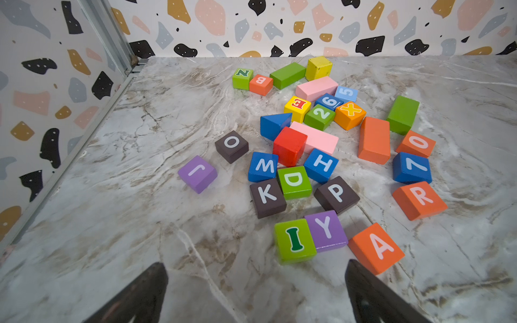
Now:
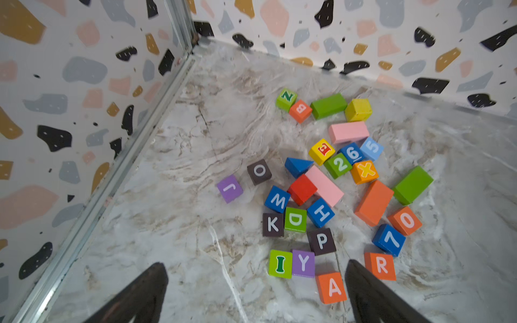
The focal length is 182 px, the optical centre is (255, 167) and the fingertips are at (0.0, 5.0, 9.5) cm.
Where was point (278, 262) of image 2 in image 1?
[290, 238]
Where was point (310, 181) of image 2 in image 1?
[297, 131]
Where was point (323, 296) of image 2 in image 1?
[372, 262]
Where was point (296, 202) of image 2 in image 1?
[287, 166]
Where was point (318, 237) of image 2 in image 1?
[330, 190]
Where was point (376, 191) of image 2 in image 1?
[371, 125]
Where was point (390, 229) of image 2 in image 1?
[406, 156]
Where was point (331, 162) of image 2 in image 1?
[311, 114]
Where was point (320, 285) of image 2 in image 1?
[360, 248]
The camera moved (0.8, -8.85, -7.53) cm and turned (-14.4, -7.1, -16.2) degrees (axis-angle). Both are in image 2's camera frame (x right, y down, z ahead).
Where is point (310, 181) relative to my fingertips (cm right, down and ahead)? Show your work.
In image 1: (297, 131)
Lens distortion: small
Corrected for the turn = (297, 131) rotated by (14.4, 7.1, 16.2) degrees = (342, 97)
Parallax in y = 97 - 181 = -84 px
Pixels from centre = 97 - 167 = -70 px
Depth = (focal length * move down - pixels from centre * move ahead) / parallax = (182 * (-8.85) - (-70) * (-7.53)) / (-84) = (-1610.7 - 527.1) / (-84) = -2137.8 / (-84) = 25.5 cm
Right of the camera = (x - centre x) * depth / focal length = (310 - 255) * 25.5 / 182 = 7.7 cm
Down from the camera = (y - centre y) * depth / focal length = (181 - 167) * 25.5 / 182 = 2.0 cm
Offset = (right, down, depth) - fingertips = (7.7, 2.0, 25.5) - (0.0, 5.0, 9.5) = (7.7, -3.0, 16.0) cm
If I closed now, would that point be between the fingertips? no
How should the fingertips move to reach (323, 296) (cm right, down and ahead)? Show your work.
In image 1: (372, 262)
Lens distortion: small, but non-square pixels can throw off triangulation
Depth by eye: about 22.2 cm
Right of the camera: about 8.3 cm
Down from the camera: about 14.7 cm
Offset = (right, down, depth) - fingertips = (8.3, 14.7, 22.2) - (0.0, 5.0, 9.5) = (8.3, 9.7, 12.7) cm
If I closed now, would that point be between the fingertips? no
